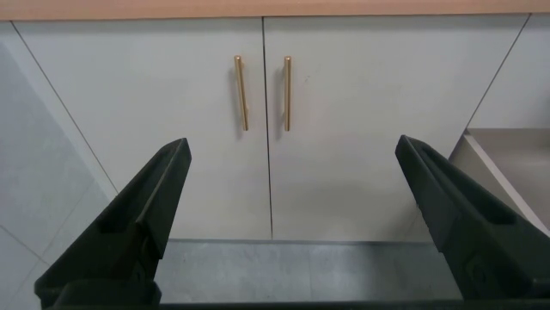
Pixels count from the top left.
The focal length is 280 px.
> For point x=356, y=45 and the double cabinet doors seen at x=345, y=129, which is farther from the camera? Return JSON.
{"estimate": "double cabinet doors seen at x=345, y=129"}
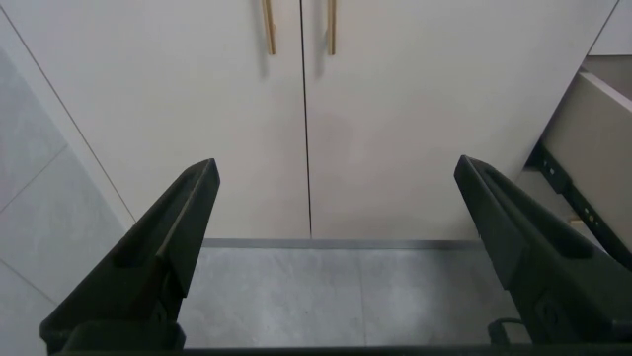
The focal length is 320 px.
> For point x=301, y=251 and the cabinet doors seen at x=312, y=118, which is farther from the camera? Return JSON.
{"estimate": "point x=301, y=251"}
